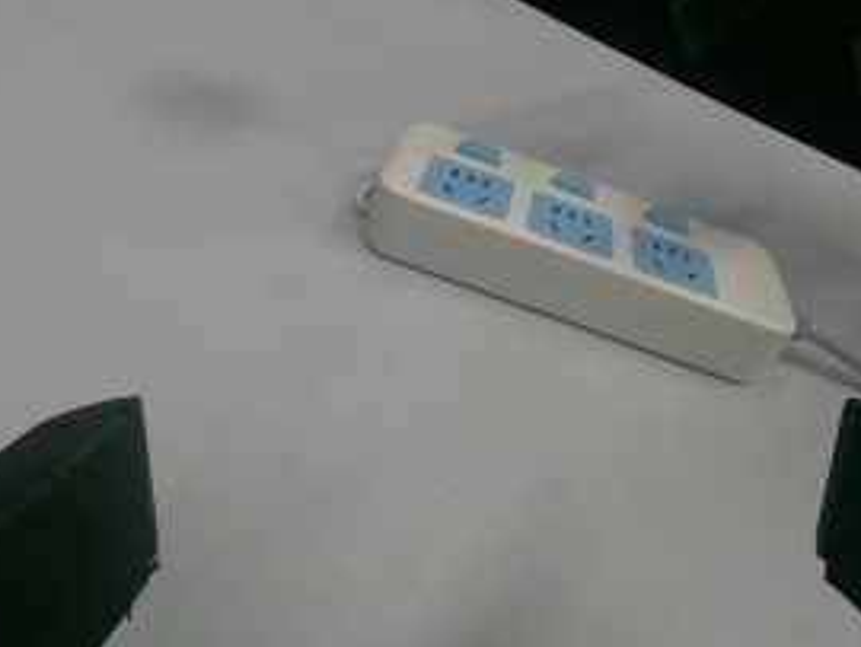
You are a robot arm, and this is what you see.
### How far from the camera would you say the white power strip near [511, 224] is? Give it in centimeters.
That's 25.3 cm.

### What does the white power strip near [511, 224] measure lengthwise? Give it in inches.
Roughly 6.4 in.

